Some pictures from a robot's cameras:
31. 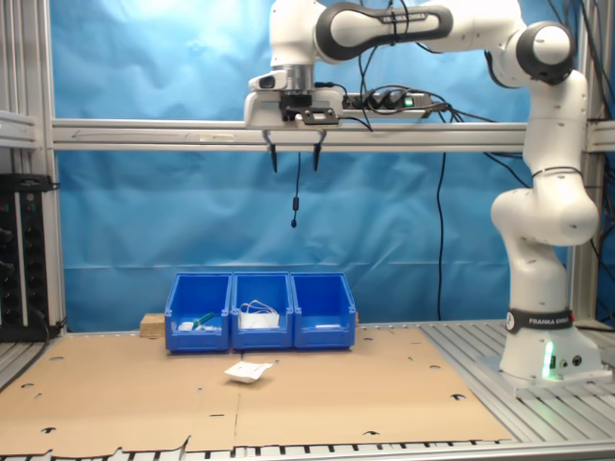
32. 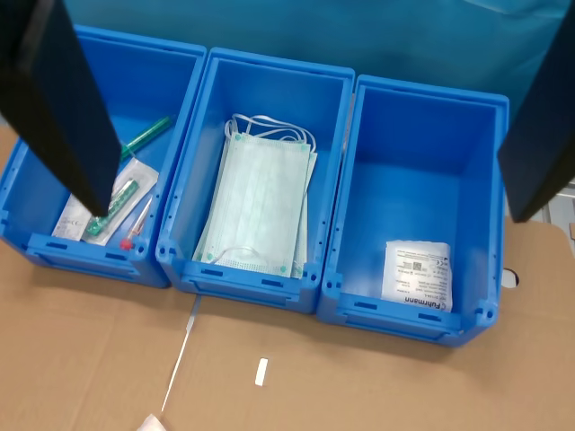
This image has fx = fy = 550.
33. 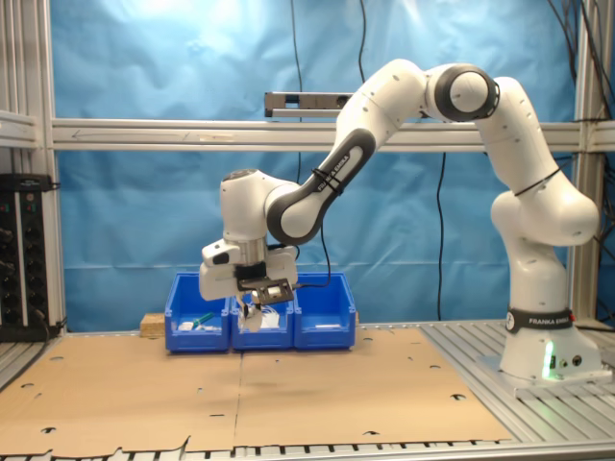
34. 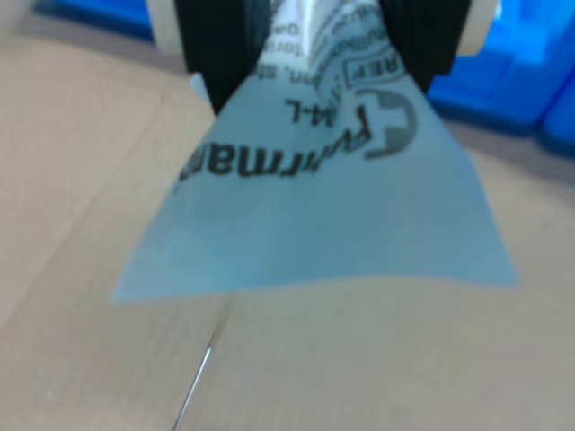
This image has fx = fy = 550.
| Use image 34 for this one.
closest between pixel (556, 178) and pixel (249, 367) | Pixel (249, 367). |
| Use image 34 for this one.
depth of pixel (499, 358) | 22.9 centimeters. |
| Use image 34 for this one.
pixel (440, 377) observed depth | 22.1 centimeters. |
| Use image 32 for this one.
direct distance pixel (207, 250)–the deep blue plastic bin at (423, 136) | 26.6 centimeters. |
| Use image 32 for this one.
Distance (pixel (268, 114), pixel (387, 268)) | 22.9 centimeters. |
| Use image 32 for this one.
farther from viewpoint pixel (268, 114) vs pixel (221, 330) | Pixel (268, 114). |
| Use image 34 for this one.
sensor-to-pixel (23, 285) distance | 22.6 centimeters. |
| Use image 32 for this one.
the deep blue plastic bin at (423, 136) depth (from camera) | 60.9 centimeters. |
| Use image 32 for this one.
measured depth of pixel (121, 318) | 57.0 centimeters. |
